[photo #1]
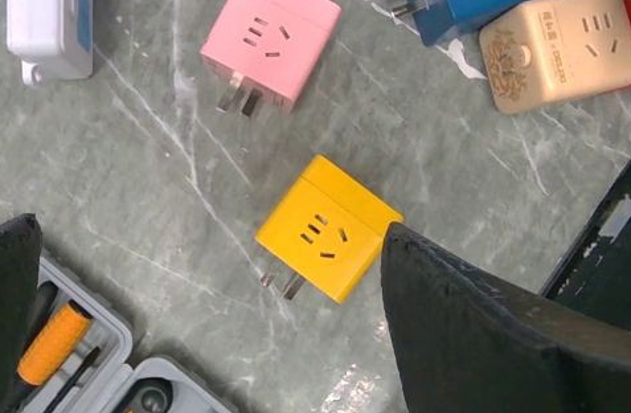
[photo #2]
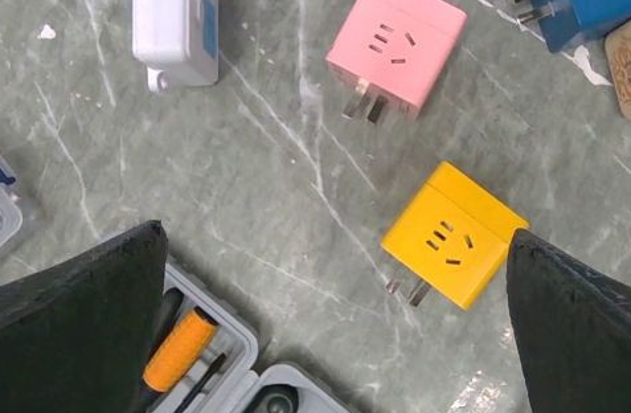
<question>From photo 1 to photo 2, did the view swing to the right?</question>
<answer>no</answer>
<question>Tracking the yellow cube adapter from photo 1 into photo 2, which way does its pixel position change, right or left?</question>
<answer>right</answer>
